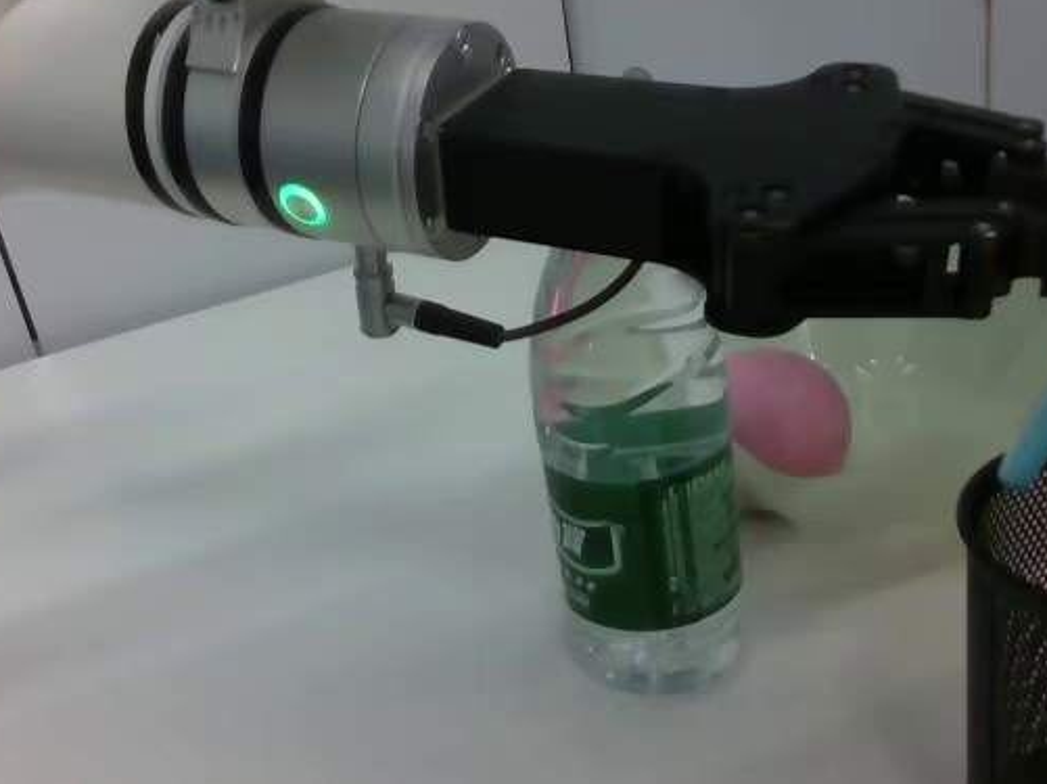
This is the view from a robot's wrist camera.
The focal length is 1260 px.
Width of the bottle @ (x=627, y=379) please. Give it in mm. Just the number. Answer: 56
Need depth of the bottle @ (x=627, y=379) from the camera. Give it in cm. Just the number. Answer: 36.2
